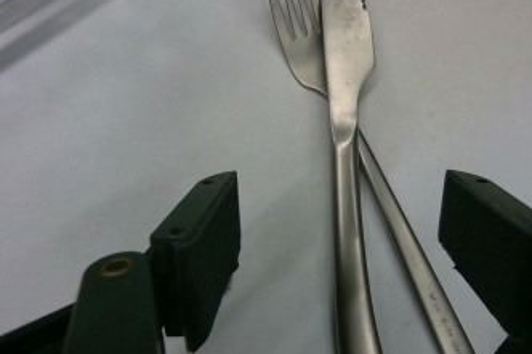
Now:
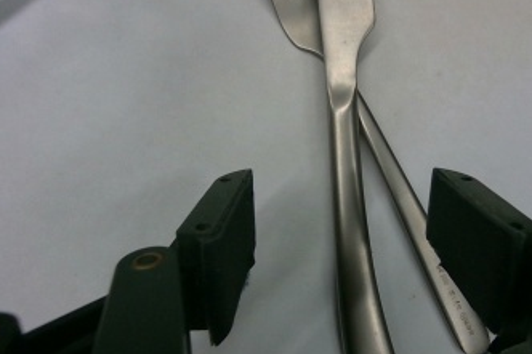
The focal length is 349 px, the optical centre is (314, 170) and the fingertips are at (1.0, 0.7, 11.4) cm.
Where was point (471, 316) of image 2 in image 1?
[463, 343]
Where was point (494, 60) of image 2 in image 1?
[481, 103]
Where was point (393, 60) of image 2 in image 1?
[390, 100]
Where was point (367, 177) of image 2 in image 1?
[366, 208]
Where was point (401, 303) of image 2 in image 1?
[394, 330]
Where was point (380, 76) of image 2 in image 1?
[378, 114]
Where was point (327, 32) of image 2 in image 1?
[331, 74]
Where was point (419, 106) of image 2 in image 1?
[413, 144]
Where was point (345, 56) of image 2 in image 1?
[347, 96]
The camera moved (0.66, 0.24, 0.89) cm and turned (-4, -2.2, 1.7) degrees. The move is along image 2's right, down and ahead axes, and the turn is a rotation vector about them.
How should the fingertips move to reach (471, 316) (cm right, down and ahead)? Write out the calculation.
Match in image 1: (463, 343)
Lens distortion: small
With the camera's turn undone = (463, 343) rotated by (4, 2.2, -1.7) degrees = (479, 312)
Shift in x = 479 - 471 = 8 px, too small to triangulate
Depth by eye ~ 13.4 cm
Right of the camera = (x - centre x) * depth / focal length = (471 - 314) * 13.4 / 349 = 6.0 cm
Down from the camera = (y - centre y) * depth / focal length = (316 - 170) * 13.4 / 349 = 5.6 cm
Offset = (right, down, depth) - fingertips = (6.0, 5.6, 13.4) - (1.0, 0.7, 11.4) = (5.0, 4.9, 2.0) cm
Would the fingertips close on that exact spot? no
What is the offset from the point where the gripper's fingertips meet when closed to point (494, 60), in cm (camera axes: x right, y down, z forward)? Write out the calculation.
Match in image 1: (481, 103)
Lens distortion: small, but the shift is too small to rely on once the turn is undone
Depth by eye ~ 14.8 cm
Right of the camera = (x - centre x) * depth / focal length = (494 - 314) * 14.8 / 349 = 7.6 cm
Down from the camera = (y - centre y) * depth / focal length = (60 - 170) * 14.8 / 349 = -4.7 cm
Offset = (right, down, depth) - fingertips = (7.6, -4.7, 14.8) - (1.0, 0.7, 11.4) = (6.6, -5.4, 3.4) cm
Would the fingertips close on that exact spot? no
